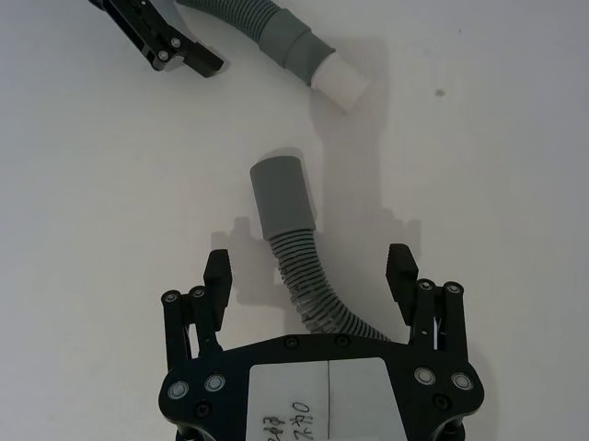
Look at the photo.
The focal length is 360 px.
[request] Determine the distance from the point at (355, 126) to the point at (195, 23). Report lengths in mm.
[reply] About 107 mm apart.
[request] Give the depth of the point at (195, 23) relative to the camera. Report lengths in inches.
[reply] 7.9 in or so.
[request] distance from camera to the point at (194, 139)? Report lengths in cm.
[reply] It's 19.1 cm away.
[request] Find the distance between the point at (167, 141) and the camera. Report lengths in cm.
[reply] 19.1 cm.
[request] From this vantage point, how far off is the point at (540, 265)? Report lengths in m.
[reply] The point at (540, 265) sits about 0.176 m away.
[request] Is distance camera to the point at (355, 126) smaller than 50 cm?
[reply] Yes.
